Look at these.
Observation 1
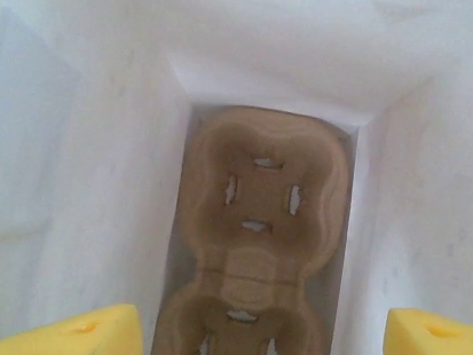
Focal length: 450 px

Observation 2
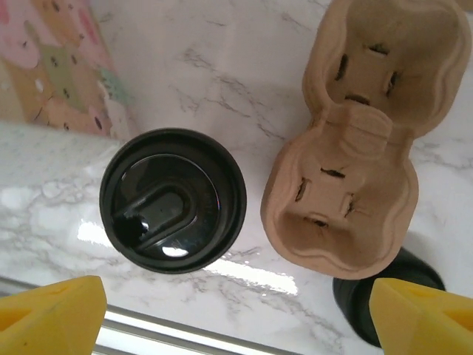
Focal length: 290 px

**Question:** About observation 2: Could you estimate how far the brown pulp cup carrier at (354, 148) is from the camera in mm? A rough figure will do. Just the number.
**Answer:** 204

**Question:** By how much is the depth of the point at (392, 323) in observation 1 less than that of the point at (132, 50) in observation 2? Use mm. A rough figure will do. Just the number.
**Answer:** 188

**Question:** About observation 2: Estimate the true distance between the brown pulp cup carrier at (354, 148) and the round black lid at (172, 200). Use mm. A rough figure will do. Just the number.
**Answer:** 130

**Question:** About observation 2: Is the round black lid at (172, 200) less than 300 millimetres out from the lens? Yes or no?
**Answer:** Yes.

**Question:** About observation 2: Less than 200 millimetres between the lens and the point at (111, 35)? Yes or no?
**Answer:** No.

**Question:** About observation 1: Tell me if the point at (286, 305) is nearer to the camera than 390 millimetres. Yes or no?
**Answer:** Yes.

